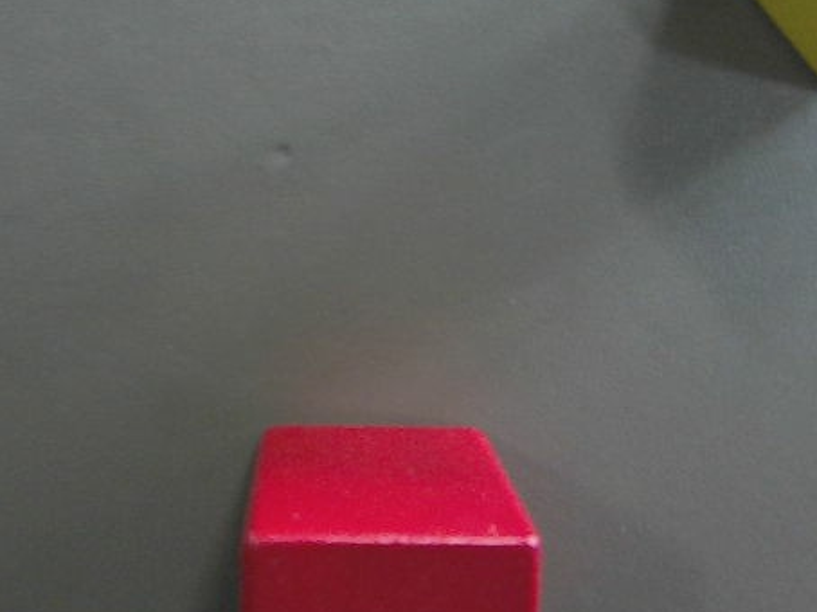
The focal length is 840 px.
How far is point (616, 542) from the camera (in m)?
0.188
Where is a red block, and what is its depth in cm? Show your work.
Position in the image: (393, 539)
Edges: (245, 539), (538, 539)
Span in the image = 538 − 245 = 293 px
Actual span ≈ 4.8 cm
Depth = focal length × actual span / span in the image = 840 × 4.8 / 293 = 13.8 cm
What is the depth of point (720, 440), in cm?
18.6
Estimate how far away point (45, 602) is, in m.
0.186
